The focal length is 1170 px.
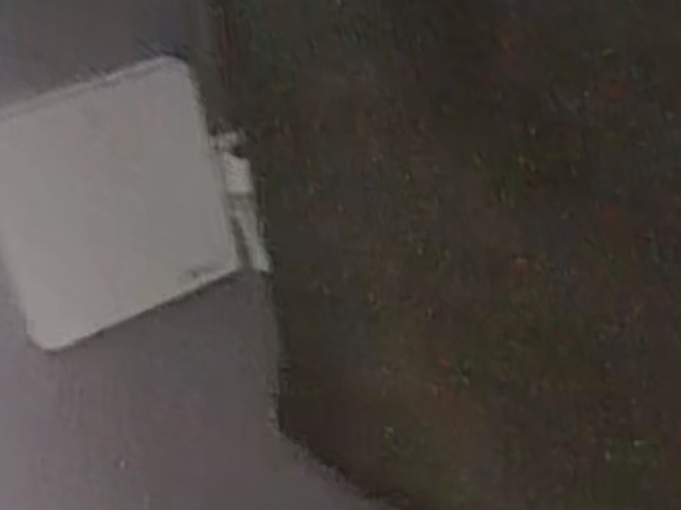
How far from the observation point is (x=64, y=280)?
450 mm

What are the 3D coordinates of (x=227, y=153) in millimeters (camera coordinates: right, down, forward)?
(-45, -41, 470)

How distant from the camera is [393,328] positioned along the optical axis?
0.470m

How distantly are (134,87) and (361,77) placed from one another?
0.314 ft

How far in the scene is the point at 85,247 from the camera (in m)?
0.449

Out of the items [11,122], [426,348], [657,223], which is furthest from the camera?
[426,348]

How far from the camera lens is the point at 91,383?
18.47 inches

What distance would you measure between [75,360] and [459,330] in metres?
0.150

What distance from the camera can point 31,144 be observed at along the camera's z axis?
1.398 feet

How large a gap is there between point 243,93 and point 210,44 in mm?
22

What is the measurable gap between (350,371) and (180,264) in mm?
84

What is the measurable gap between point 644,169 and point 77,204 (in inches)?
8.81

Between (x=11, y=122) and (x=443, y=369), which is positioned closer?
(x=11, y=122)

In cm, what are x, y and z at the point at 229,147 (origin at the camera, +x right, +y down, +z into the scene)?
(-4.4, -4.3, 46.8)

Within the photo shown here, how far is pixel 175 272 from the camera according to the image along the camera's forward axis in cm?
46.4

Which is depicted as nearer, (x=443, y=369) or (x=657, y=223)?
(x=657, y=223)

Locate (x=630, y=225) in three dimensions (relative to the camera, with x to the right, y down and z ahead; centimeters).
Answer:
(8.5, -0.9, 33.9)

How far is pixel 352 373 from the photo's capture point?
0.486 meters

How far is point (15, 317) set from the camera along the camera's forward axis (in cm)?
44.8

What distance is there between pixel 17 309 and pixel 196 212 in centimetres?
7.6

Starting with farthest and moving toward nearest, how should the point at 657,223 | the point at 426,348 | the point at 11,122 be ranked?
the point at 426,348 > the point at 11,122 > the point at 657,223

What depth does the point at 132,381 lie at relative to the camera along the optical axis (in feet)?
1.557
